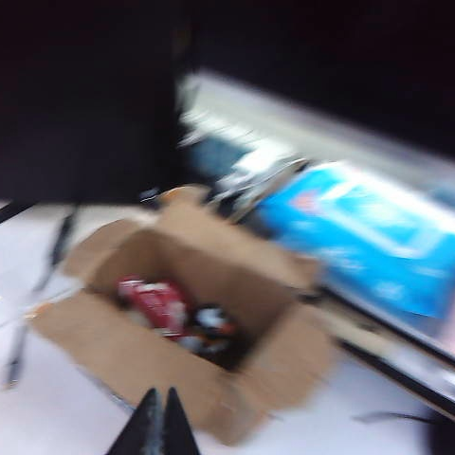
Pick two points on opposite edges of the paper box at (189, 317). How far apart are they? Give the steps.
True size ≈ 28.2 cm
Edge pixels: (67, 260), (321, 378)
Apparent size = √((321 - 67)² + (378 - 260)²) = 280 px
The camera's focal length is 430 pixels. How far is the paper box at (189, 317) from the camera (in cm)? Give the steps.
Distance = focal length × true size / apparent size = 430 × 28.2 / 280 = 43.3 cm
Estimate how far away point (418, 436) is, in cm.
45.6
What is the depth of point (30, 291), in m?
0.590
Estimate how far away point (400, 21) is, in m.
0.319
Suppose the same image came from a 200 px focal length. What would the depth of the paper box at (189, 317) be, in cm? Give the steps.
Distance = focal length × true size / apparent size = 200 × 28.2 / 280 = 20.1 cm
